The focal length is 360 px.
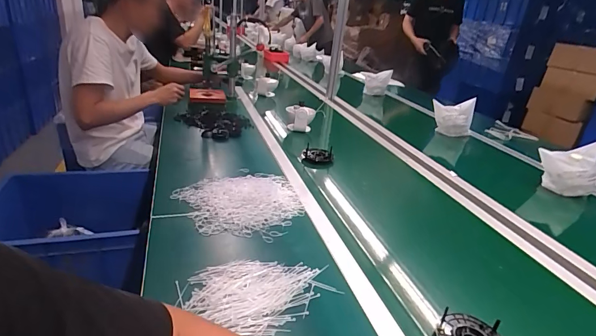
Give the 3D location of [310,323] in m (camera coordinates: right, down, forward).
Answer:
(0.020, 0.242, 0.560)

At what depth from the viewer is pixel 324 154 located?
118.5 cm

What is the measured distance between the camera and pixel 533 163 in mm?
1419

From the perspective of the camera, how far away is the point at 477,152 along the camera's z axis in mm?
1547

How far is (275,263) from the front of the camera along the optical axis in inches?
26.20

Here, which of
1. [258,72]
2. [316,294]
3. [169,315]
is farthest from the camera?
[258,72]

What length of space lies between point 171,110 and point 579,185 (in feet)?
4.500

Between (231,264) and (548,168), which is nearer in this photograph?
(231,264)

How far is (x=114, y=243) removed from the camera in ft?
3.212

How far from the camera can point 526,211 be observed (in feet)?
3.938

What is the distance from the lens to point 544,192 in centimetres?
116.3

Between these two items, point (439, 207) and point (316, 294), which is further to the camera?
point (439, 207)

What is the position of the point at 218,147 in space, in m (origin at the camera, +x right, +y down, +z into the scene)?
(-0.261, -0.068, 1.174)

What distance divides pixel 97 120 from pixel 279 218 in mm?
808

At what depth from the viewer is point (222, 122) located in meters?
1.333

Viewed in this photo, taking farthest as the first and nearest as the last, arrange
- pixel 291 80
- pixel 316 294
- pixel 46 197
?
pixel 291 80 > pixel 46 197 > pixel 316 294

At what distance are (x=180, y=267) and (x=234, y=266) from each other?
0.095 m

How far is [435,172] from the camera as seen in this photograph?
1.167 m

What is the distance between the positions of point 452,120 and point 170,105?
116.2cm

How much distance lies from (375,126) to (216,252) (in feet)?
3.270

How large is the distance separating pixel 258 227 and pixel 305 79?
5.609 feet

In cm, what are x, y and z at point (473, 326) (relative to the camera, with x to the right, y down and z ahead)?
(27.6, 24.8, 56.3)
